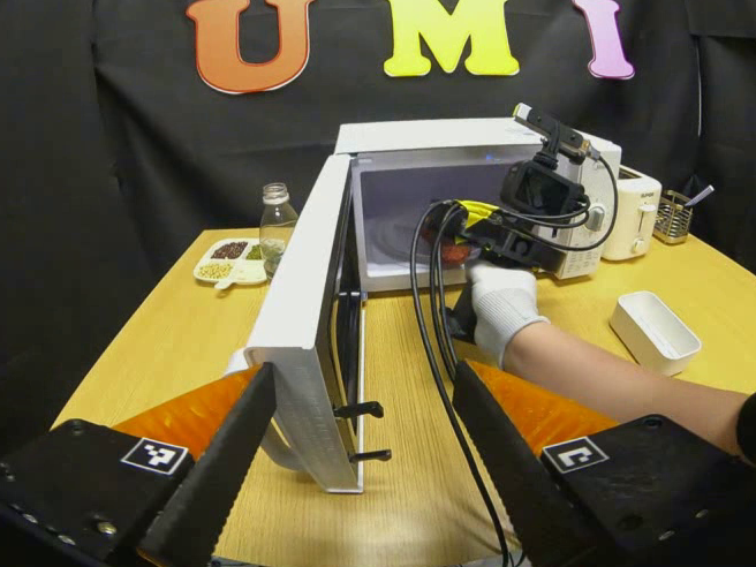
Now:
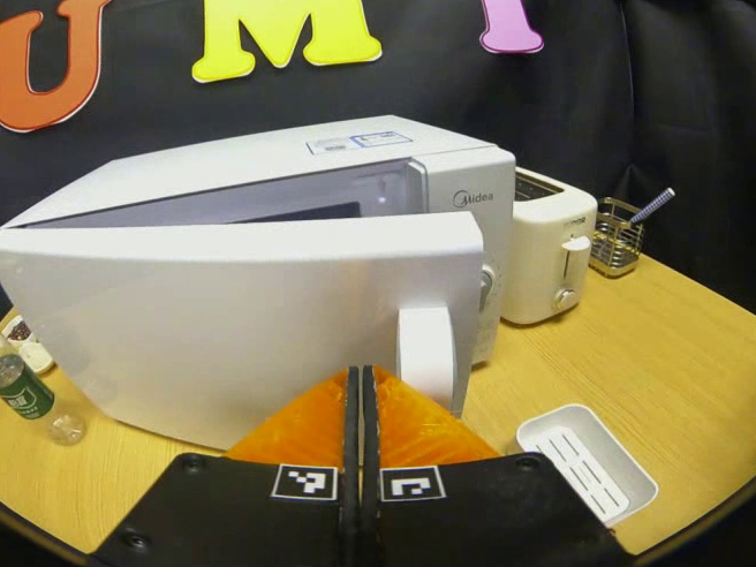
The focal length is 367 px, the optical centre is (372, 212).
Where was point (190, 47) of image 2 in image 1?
[382, 48]
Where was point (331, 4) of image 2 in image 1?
[484, 28]
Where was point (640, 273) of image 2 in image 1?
[689, 245]
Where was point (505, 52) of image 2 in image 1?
[606, 77]
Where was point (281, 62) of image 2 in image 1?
[449, 69]
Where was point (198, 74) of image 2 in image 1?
[389, 69]
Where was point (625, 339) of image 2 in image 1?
[674, 278]
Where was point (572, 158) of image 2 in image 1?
[649, 164]
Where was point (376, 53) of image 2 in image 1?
[515, 70]
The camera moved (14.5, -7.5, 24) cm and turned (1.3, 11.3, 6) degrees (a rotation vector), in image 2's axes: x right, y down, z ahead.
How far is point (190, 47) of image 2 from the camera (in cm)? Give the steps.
Same point in image 1: (382, 48)
Lens distortion: too large to triangulate
Depth ~ 53.0 cm
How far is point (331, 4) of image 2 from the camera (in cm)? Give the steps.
Same point in image 1: (484, 28)
Lens distortion: too large to triangulate
Depth ~ 58.8 cm
